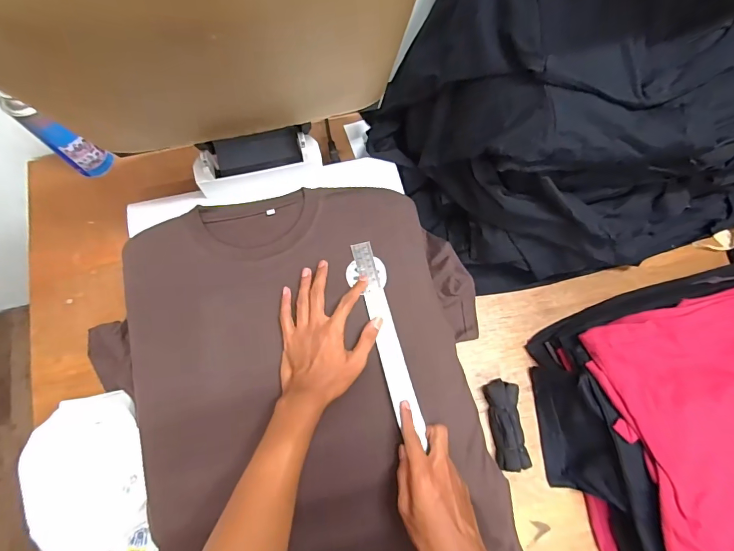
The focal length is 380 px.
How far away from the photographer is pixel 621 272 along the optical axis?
676 mm

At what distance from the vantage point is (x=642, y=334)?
543 millimetres

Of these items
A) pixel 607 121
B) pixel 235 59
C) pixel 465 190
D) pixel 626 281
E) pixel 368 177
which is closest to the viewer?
pixel 607 121

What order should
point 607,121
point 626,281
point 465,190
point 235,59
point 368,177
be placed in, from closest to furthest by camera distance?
point 607,121
point 235,59
point 465,190
point 368,177
point 626,281

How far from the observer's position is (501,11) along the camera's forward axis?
44.5cm

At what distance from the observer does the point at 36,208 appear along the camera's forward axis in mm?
642

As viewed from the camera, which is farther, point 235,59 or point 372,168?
point 372,168

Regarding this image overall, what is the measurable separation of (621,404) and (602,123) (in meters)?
0.354

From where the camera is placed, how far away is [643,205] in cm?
57.7

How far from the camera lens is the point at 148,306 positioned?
1.652 ft

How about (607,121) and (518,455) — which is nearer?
(607,121)

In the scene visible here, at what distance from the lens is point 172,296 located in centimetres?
50.4

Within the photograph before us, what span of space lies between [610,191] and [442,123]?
0.251 meters

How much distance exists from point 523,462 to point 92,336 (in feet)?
2.186

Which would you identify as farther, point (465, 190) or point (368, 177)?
point (368, 177)

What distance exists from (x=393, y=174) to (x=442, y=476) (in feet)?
1.423

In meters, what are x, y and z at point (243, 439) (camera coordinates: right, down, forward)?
(-0.153, 0.203, 0.476)

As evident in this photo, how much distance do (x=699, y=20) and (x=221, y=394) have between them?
0.711 metres

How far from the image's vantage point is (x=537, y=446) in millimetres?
599

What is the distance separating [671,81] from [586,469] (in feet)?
1.661

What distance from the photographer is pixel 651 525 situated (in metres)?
0.486

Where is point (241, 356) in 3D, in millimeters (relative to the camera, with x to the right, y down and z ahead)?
(-162, 105, 497)

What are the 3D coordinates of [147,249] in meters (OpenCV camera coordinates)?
(-0.303, -0.035, 0.529)
